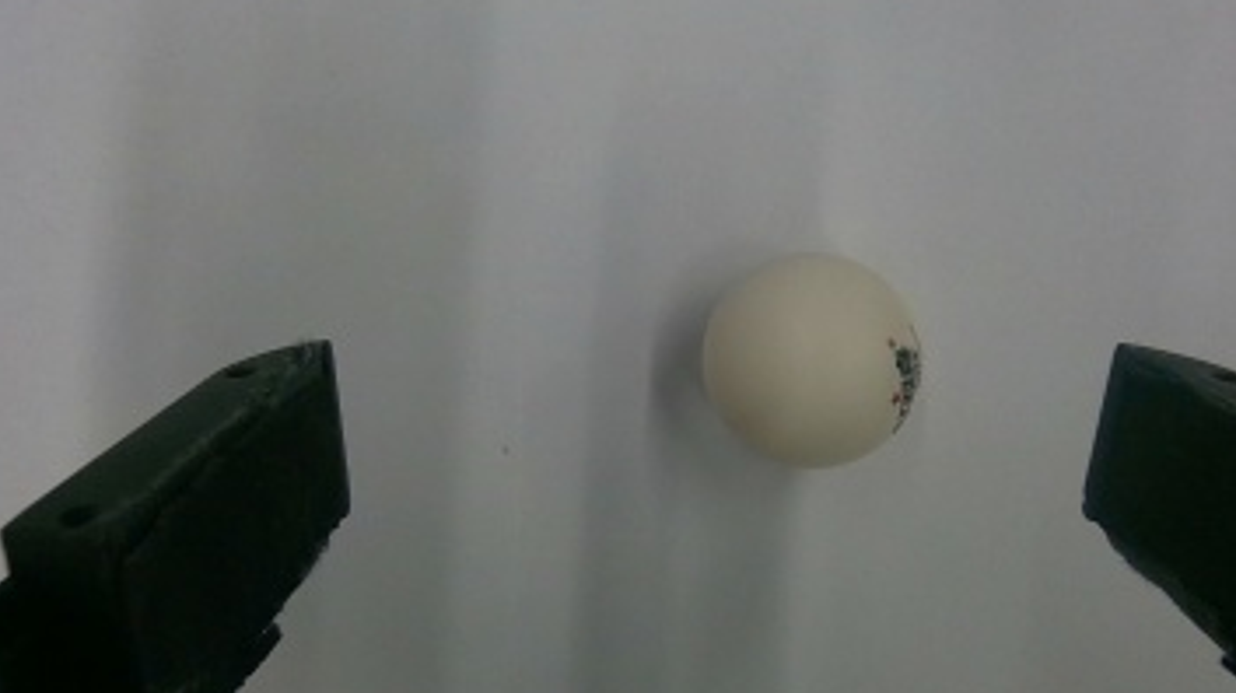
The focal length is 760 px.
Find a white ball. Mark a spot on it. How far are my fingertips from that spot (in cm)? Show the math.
Where the fingertips would meet: at (712, 369), depth ≈ 11.4 cm
White ball: at (810, 334), depth ≈ 12.8 cm
Ahead = object depth − fingertip depth = 12.8 − 11.4 = 1.4 cm
Right of the fingertips ≈ 1.8 cm
Down from the fingertips ≈ -0.5 cm
Distance = √(ahead² + right² + down²) = √(1.4² + 1.8² + (-0.5)²) = 2.3 cm
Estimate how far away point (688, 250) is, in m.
0.168
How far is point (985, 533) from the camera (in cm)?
16.6
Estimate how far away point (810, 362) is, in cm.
12.9
